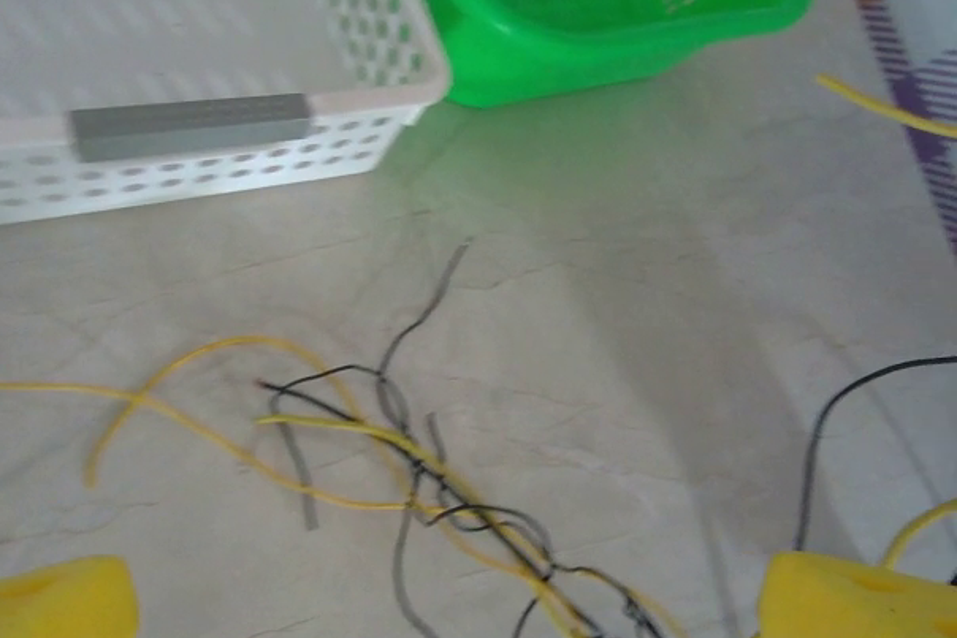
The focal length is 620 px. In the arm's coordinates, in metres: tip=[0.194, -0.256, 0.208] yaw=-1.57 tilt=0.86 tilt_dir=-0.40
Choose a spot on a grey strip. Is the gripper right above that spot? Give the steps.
Grey strip: pixel (118, 133)
Where the gripper would land: (258, 571)
Error right in the image ≈ -0.067 m
Error up in the image ≈ 0.135 m
Image right, in the arm's axes = (cos(yaw), sin(yaw)) = (cos(-1.57), sin(-1.57)) = (0.001, -1.000)
Image up, in the arm's axes = (-sin(yaw), cos(yaw)) = (1.000, 0.001)
Move = error right × image right + error up × image up = -0.067 × (0.001, -1.000) + 0.135 × (1.000, 0.001) = (0.135, 0.067) m
Target = tip + move = (0.194, -0.256) + (0.135, 0.067) = (0.329, -0.189) m
Distance to move = √(0.135² + 0.067²) = 0.151 m
Lined up (within 0.02 m)? 0.151 ≥ 0.02, so no
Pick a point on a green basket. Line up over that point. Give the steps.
Green basket: pixel (525, 34)
Where the gripper would land: (258, 571)
Error right in the image ≈ 0.077 m
Error up in the image ≈ 0.214 m
Image right, in the arm's axes = (cos(yaw), sin(yaw)) = (cos(-1.57), sin(-1.57)) = (0.001, -1.000)
Image up, in the arm's axes = (-sin(yaw), cos(yaw)) = (1.000, 0.001)
Move = error right × image right + error up × image up = 0.077 × (0.001, -1.000) + 0.214 × (1.000, 0.001) = (0.214, -0.077) m
Target = tip + move = (0.194, -0.256) + (0.214, -0.077) = (0.408, -0.333) m
Distance to move = √(0.214² + (-0.077)²) = 0.227 m
Lined up before moving (within 0.02 m)? 0.227 ≥ 0.02, so no
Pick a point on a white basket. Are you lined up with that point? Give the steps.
White basket: pixel (40, 43)
Where the gripper would land: (258, 571)
Error right in the image ≈ -0.115 m
Error up in the image ≈ 0.224 m
Image right, in the arm's axes = (cos(yaw), sin(yaw)) = (cos(-1.57), sin(-1.57)) = (0.001, -1.000)
Image up, in the arm's axes = (-sin(yaw), cos(yaw)) = (1.000, 0.001)
Move = error right × image right + error up × image up = -0.115 × (0.001, -1.000) + 0.224 × (1.000, 0.001) = (0.224, 0.115) m
Target = tip + move = (0.194, -0.256) + (0.224, 0.115) = (0.418, -0.141) m
Distance to move = √(0.224² + 0.115²) = 0.252 m
Lined up (within 0.02 m)? 0.252 ≥ 0.02, so no
